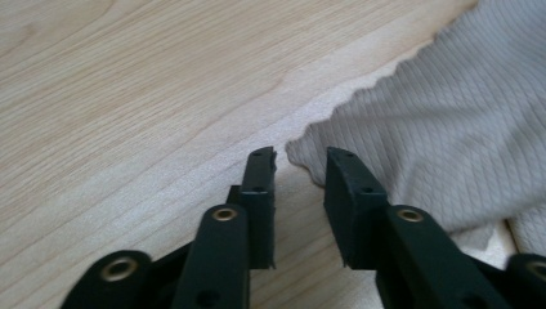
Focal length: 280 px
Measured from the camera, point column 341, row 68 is 0.134 metres away.
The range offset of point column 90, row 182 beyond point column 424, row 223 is 0.050 metres.
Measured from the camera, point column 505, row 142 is 0.115 metres away.
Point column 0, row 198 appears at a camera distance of 0.112 metres.
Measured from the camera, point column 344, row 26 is 0.143 metres away.
